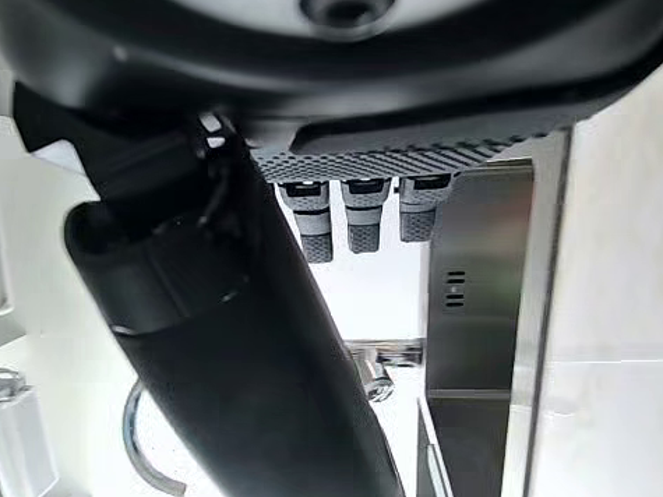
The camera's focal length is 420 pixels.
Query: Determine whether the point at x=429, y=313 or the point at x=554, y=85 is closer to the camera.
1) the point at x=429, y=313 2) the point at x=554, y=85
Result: 2
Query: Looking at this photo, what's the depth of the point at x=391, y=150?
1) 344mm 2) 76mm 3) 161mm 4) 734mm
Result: 2
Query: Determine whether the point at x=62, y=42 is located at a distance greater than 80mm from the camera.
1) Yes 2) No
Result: 2
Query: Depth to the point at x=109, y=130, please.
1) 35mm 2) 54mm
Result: 2
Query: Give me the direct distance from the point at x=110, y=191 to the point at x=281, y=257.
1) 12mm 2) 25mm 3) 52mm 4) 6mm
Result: 2
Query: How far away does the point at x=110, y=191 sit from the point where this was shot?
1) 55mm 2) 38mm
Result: 1
